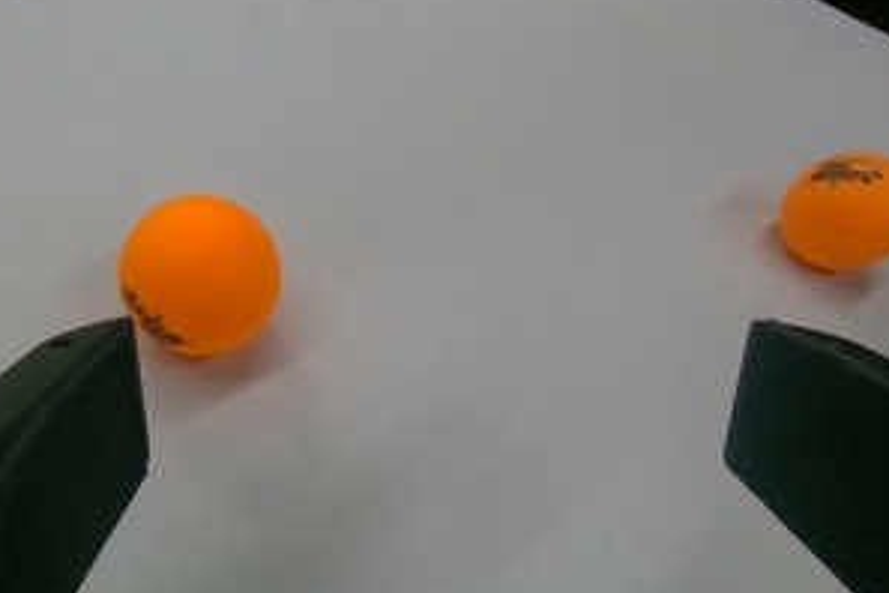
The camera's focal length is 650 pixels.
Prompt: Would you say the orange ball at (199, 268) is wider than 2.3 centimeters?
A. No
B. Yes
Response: B

